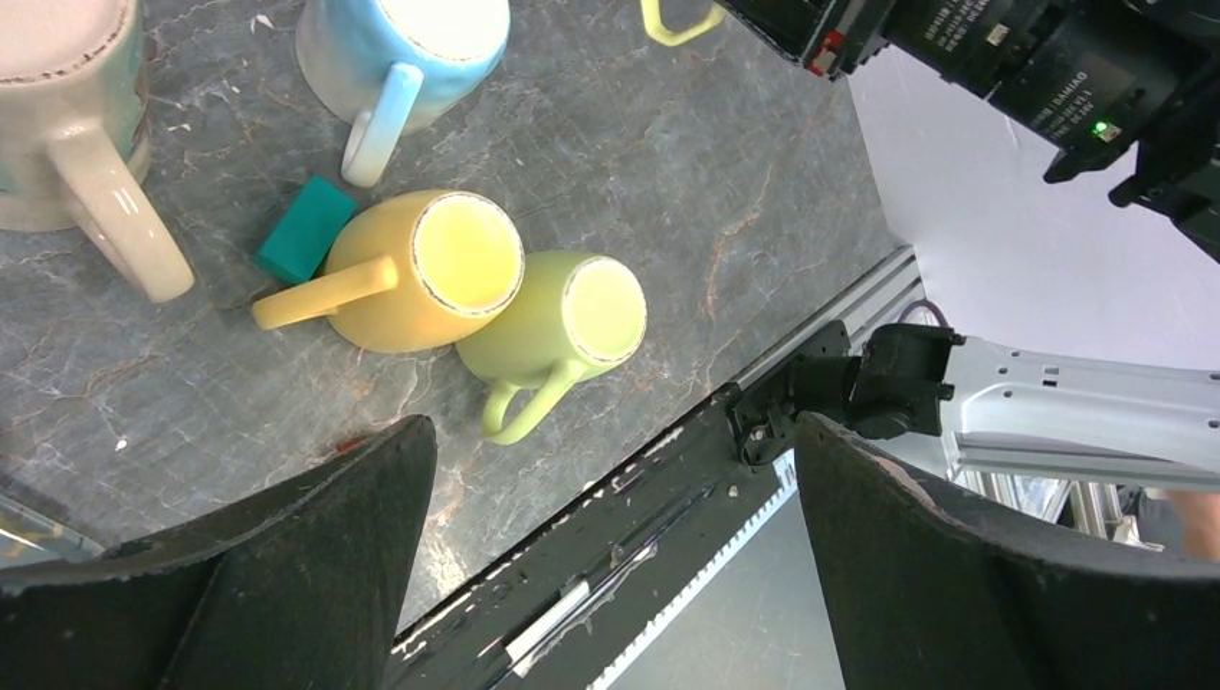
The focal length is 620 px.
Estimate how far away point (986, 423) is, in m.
0.45
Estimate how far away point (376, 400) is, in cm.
34.8
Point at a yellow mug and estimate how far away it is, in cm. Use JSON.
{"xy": [425, 262], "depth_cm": 26.4}
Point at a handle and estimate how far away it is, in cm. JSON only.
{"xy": [379, 122], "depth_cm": 29.6}
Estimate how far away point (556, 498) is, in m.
0.42
